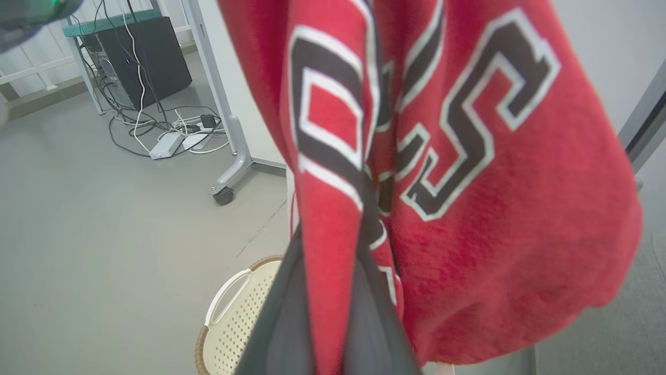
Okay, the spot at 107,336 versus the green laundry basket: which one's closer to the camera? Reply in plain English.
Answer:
I don't see a green laundry basket.
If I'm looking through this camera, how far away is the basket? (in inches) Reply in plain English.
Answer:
The basket appears at a camera distance of 17.8 inches.
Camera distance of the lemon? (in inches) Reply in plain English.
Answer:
I can't tell, because I don't see any lemon.
